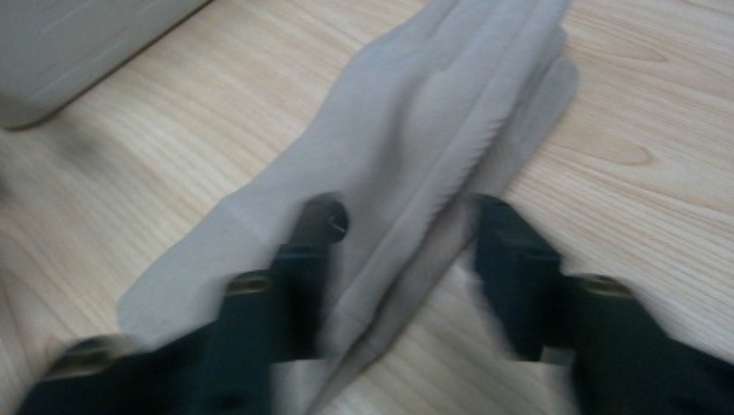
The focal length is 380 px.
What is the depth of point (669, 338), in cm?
5.7
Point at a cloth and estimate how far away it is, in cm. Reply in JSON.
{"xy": [449, 97], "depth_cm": 14.8}
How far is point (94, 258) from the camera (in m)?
0.176
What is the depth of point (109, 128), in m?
0.215
